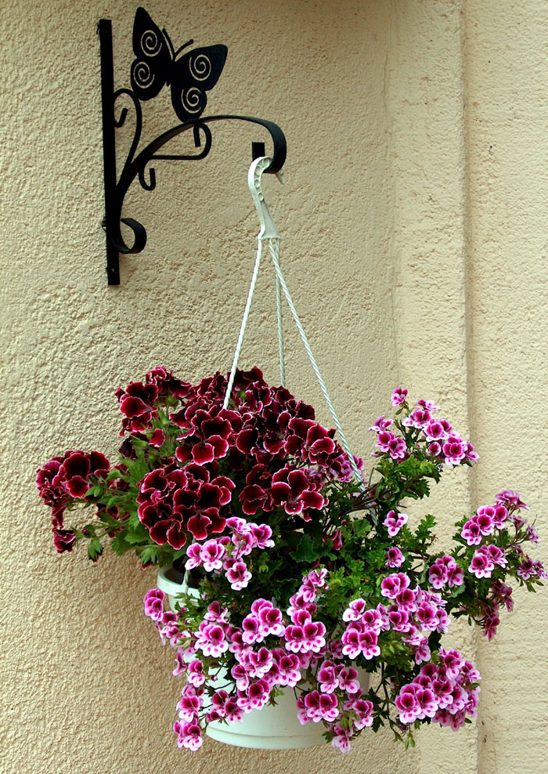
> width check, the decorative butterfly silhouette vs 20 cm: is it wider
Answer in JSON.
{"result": false}
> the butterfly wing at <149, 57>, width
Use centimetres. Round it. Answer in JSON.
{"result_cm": 4}
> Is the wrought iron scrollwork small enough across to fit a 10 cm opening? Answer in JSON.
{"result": false}
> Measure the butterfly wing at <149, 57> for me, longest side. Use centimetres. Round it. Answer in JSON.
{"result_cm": 11}
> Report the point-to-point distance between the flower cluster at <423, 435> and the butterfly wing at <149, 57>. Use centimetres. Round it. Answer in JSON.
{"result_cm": 55}
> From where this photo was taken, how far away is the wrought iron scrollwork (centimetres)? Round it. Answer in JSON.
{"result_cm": 142}
